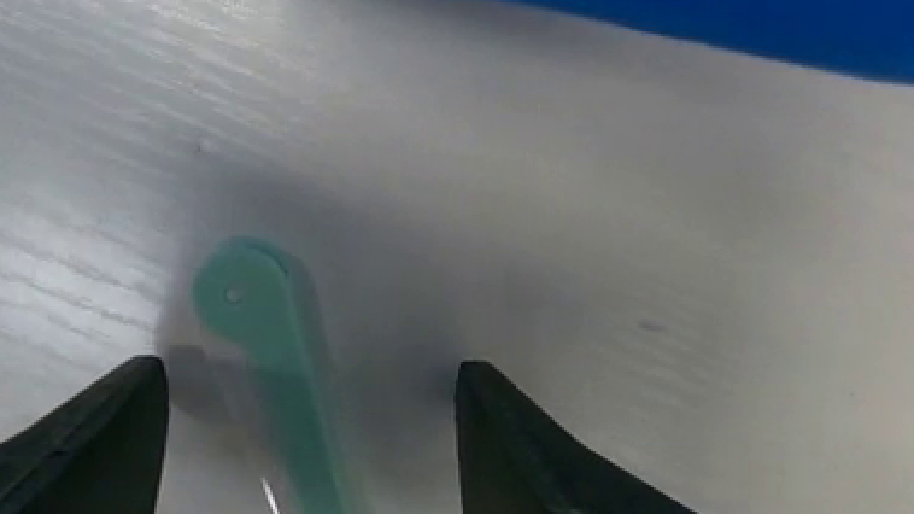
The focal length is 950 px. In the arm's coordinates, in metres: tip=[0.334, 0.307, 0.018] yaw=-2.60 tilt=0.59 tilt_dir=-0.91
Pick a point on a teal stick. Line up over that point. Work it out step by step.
Teal stick: at (319, 495)
Spot straight below the gripper: (308, 378)
Offset right in the image ≈ 0.002 m
Offset up in the image ≈ -0.021 m
Image right, in the arm's axes = (cos(yaw), sin(yaw)) = (cos(-2.60), sin(-2.60)) = (-0.857, -0.516)
Image up, in the arm's axes = (-sin(yaw), cos(yaw)) = (0.516, -0.857)
Move = offset right × image right + offset up × image up = 0.002 × (-0.857, -0.516) + (-0.021) × (0.516, -0.857) = (-0.013, 0.017) m
Goal = tip + move = (0.334, 0.307) + (-0.013, 0.017) = (0.321, 0.324) m
Length of the move = √((-0.013)² + 0.017²) = 0.021 m
Already lined up (within 0.02 m)? 0.021 ≥ 0.02, so no
